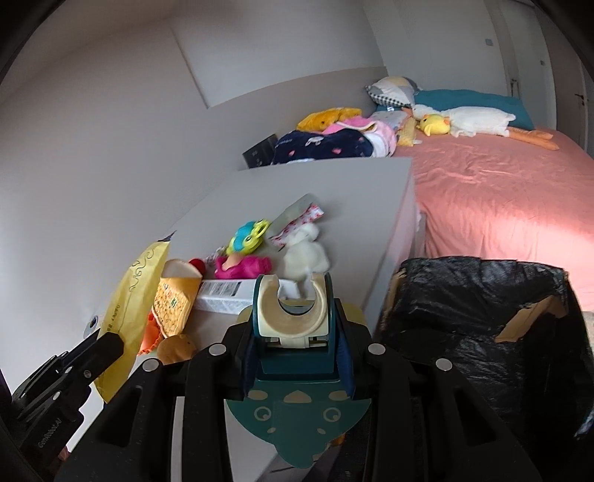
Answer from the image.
Quick check: width of the white plush @ (306, 256)? Give it in millimeters. Reply in plain English.
=> About 41 mm.
Let me know the depth of the yellow snack bag @ (130, 303). Give it in millimeters. Reply in plain English.
=> Looks like 120 mm.
